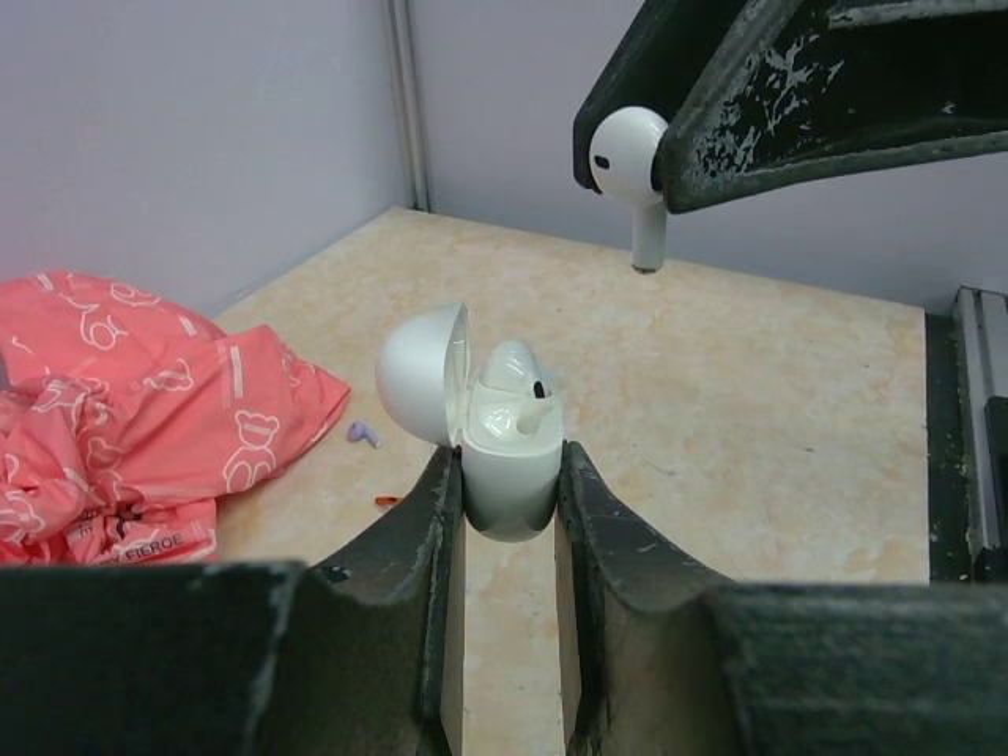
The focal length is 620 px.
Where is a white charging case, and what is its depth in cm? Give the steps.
Position in the image: (506, 421)
Opposite edges: (412, 318), (554, 507)
Size in pixels = sqrt((554 - 412)^2 + (507 - 318)^2) = 236 px
True size: about 4.7 cm
Depth = focal length * true size / size in pixels = 620 * 4.7 / 236 = 12.3 cm
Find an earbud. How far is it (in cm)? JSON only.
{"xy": [624, 142], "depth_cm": 9.7}
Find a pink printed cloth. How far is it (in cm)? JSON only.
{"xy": [142, 413], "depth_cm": 43.5}
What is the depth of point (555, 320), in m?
0.660
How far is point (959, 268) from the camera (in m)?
0.670
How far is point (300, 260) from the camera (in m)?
0.793
